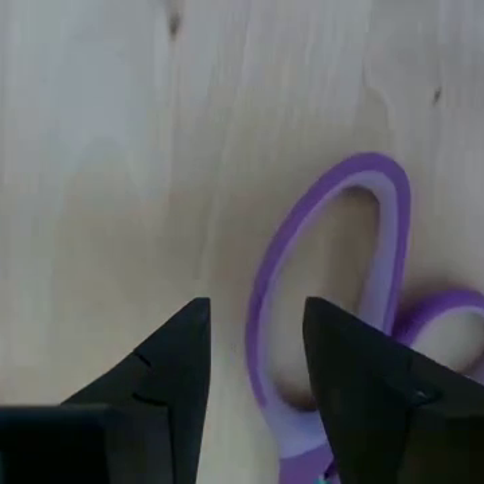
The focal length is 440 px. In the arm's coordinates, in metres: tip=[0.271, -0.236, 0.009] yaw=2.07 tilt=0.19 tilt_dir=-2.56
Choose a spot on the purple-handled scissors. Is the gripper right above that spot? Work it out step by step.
Purple-handled scissors: at (370, 172)
Spot straight below the gripper: (252, 310)
Error right in the image ≈ 0.030 m
Error up in the image ≈ 0.037 m
Image right, in the arm's axes = (cos(yaw), sin(yaw)) = (cos(2.07), sin(2.07)) = (-0.479, 0.878)
Image up, in the arm's axes = (-sin(yaw), cos(yaw)) = (-0.878, -0.479)
Move = error right × image right + error up × image up = 0.030 × (-0.479, 0.878) + 0.037 × (-0.878, -0.479) = (-0.047, 0.009) m
Goal = tip + move = (0.271, -0.236) + (-0.047, 0.009) = (0.224, -0.227) m
Distance to move = √((-0.047)² + 0.009²) = 0.048 m
Lined up (within 0.02 m)? 0.048 ≥ 0.02, so no
